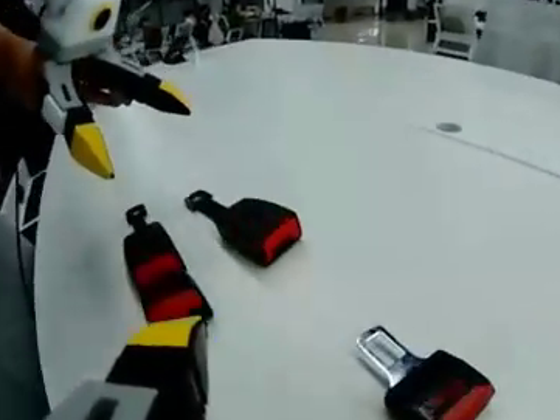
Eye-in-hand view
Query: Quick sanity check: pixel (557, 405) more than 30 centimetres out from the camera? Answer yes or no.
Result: No
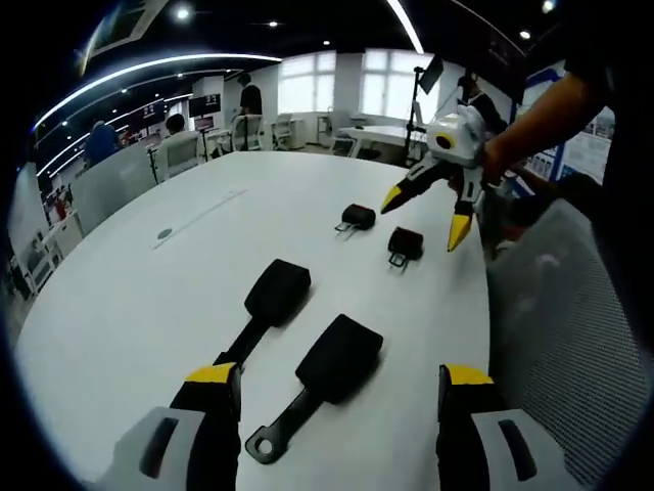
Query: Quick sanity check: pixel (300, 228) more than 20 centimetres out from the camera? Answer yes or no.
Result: Yes
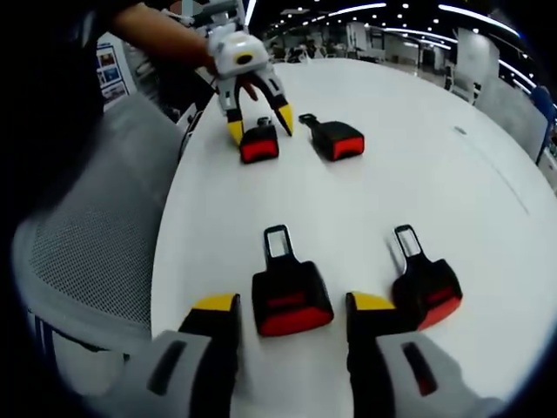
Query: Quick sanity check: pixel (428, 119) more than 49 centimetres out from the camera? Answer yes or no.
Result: No
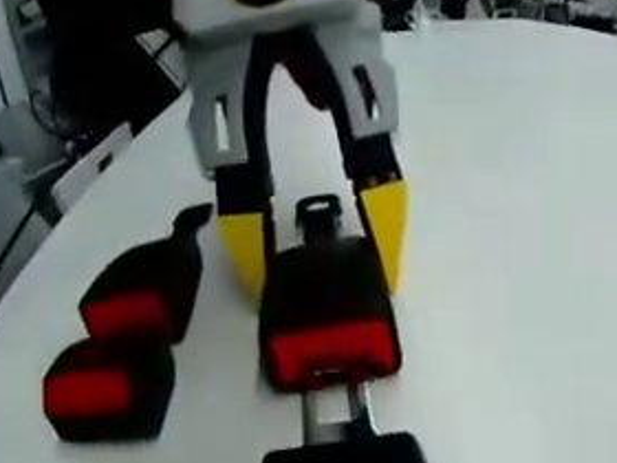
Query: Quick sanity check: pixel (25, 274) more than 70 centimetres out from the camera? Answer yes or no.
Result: No
